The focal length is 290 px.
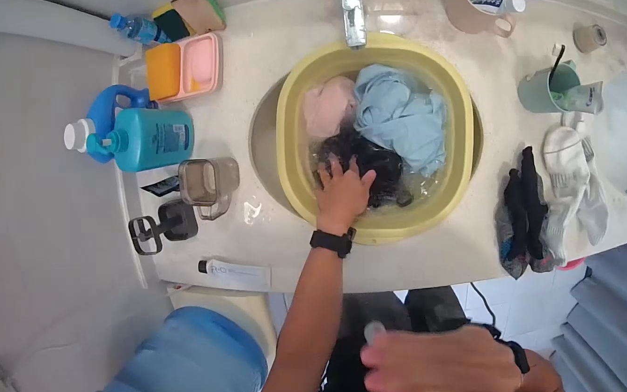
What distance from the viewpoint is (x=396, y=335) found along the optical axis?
0.525 feet

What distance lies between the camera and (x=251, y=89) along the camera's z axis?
0.493 metres

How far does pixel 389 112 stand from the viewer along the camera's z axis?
1.565 feet

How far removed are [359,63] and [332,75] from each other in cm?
5.6

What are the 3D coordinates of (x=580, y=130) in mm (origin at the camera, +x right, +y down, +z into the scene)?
(490, -113, 350)

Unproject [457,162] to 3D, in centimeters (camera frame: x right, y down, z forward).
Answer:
(26.1, -5.9, 47.4)

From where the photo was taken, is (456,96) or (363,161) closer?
(456,96)

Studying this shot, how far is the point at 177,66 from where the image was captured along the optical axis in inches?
18.09

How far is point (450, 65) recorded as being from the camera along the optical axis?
41.1 centimetres

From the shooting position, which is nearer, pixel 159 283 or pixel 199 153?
pixel 199 153

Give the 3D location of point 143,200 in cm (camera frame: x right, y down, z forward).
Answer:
(-39.8, 1.9, 58.4)

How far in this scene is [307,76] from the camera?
497 mm

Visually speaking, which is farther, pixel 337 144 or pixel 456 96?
pixel 337 144

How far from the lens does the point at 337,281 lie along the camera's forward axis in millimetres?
398

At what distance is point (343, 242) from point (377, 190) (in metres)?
0.161

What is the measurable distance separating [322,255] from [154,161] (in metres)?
0.307

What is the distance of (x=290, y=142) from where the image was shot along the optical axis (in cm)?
50.4

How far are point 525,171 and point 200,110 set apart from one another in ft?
2.019

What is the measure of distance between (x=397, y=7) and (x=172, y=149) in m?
0.468

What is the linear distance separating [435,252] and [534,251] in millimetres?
194

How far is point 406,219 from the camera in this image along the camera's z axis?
0.493 meters
